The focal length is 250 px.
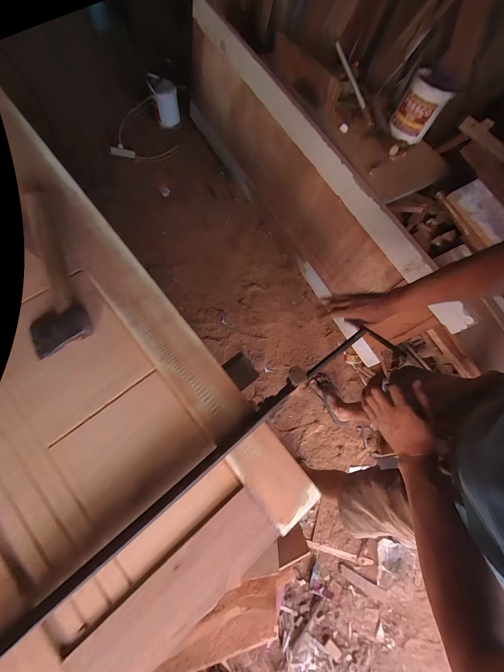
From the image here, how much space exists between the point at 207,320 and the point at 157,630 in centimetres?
113.7

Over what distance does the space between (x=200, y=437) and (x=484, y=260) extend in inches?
23.65

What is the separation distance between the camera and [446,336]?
3.478 ft

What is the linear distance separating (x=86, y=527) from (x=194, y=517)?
0.595 feet

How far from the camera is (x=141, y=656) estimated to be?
1.271ft

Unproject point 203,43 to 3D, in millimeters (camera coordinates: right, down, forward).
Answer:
(-322, -1941, 1657)

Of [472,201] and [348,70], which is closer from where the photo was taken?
[472,201]

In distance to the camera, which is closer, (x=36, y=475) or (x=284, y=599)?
(x=36, y=475)

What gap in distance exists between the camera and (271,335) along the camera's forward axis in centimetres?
137.9

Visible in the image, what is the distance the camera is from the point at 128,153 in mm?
1750

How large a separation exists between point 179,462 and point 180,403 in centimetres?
10.8

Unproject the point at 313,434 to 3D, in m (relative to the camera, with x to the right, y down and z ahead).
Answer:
(0.308, 0.493, 1.249)

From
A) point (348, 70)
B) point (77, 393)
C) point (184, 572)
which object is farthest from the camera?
point (348, 70)

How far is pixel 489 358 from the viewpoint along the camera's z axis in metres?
1.027

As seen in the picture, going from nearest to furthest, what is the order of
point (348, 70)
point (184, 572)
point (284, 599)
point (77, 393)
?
1. point (184, 572)
2. point (77, 393)
3. point (284, 599)
4. point (348, 70)

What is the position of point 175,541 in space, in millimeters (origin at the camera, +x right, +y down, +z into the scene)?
(-137, 366, 445)

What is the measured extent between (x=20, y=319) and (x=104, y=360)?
0.195 m

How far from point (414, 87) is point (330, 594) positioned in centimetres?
219.9

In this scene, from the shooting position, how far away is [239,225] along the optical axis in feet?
4.998

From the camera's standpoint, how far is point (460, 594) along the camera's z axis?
0.298 m

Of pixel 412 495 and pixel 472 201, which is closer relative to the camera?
pixel 412 495

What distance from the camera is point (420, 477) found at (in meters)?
0.398

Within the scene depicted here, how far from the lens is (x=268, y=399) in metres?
0.511
